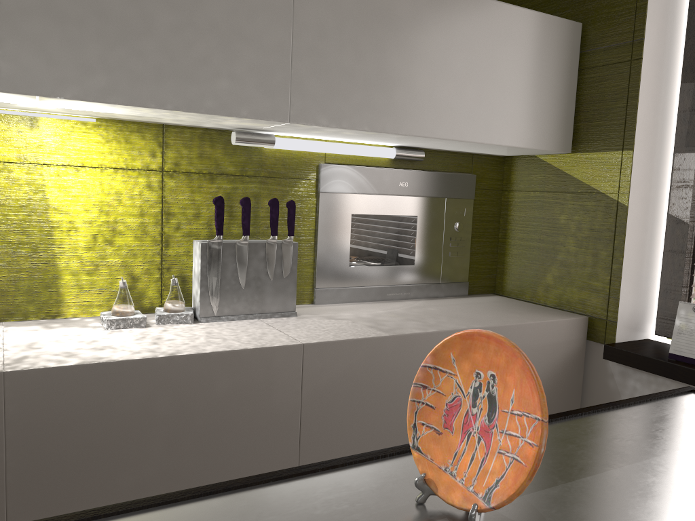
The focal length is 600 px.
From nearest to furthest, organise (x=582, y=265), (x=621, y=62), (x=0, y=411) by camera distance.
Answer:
1. (x=0, y=411)
2. (x=621, y=62)
3. (x=582, y=265)

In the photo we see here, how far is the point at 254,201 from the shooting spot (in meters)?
1.87

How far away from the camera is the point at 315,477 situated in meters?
0.70

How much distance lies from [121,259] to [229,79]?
0.61 m

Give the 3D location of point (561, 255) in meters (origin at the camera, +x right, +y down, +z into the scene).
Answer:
(0.76, -0.02, 2.13)

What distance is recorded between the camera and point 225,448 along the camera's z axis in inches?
55.9

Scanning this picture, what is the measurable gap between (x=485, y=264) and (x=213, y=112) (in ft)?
4.36

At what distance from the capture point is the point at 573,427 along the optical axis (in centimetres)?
89

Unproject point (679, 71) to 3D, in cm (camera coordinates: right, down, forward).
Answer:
(107, -61, 195)

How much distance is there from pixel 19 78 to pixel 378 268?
124 centimetres

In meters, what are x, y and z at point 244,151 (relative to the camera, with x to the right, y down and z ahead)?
(-0.31, -0.33, 1.84)

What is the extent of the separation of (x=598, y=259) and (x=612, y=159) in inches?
13.0

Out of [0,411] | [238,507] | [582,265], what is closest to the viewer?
[238,507]

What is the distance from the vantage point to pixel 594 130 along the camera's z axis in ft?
6.57

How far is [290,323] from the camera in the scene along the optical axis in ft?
5.59

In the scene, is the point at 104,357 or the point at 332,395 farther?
the point at 332,395

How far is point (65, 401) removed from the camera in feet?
4.04

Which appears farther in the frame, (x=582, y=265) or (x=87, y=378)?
(x=582, y=265)

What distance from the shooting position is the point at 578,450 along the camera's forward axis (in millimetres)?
809

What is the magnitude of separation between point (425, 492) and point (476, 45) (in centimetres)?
150

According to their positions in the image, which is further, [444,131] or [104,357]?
[444,131]

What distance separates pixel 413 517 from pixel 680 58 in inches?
74.8

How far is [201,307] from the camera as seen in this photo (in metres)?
1.67
